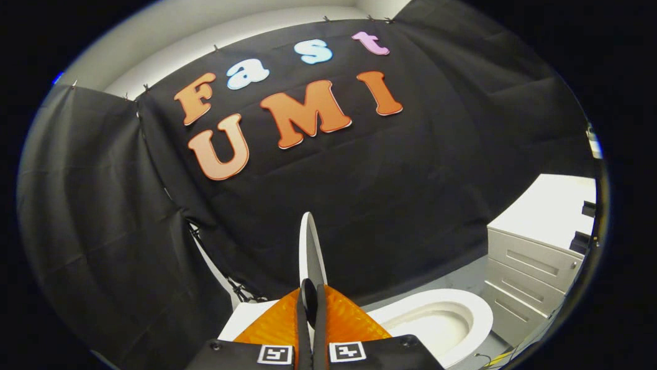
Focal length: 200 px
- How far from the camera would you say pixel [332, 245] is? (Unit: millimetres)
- I'd estimate 1097 millimetres.
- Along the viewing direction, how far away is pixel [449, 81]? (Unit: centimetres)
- 100.7 centimetres, roughly.
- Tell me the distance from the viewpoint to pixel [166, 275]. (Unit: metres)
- It's 0.726 metres away.
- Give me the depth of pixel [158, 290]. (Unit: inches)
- 24.5 inches.
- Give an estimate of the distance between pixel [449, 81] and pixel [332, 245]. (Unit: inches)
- Just about 57.0 inches.
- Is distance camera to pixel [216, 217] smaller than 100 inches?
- yes
